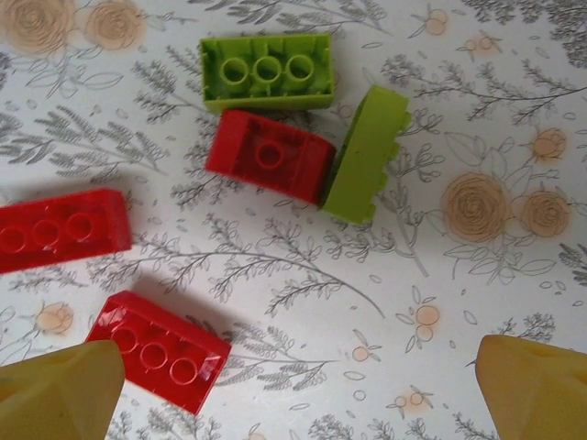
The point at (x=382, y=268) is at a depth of 196 millimetres.
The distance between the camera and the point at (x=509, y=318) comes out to 199 millimetres.
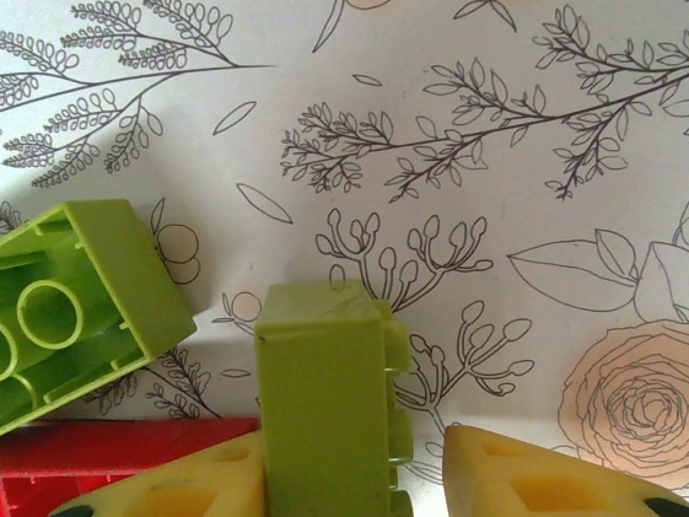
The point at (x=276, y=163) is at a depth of 101 millimetres.
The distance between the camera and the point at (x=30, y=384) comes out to 95 millimetres.
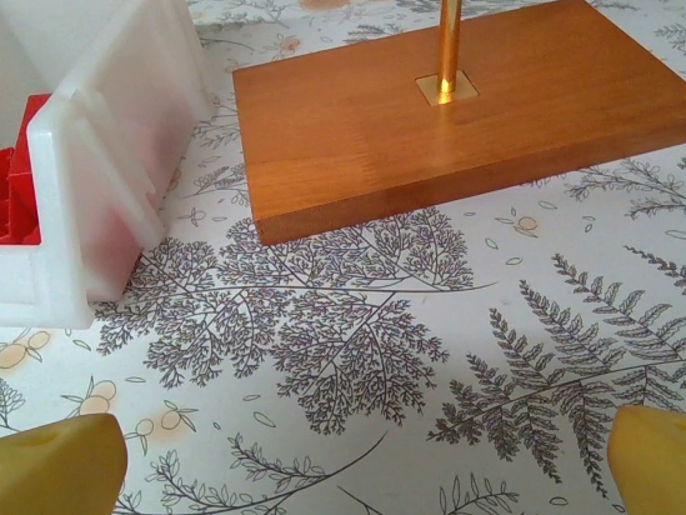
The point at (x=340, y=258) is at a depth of 207 millimetres.
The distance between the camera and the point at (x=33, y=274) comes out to 167 millimetres.
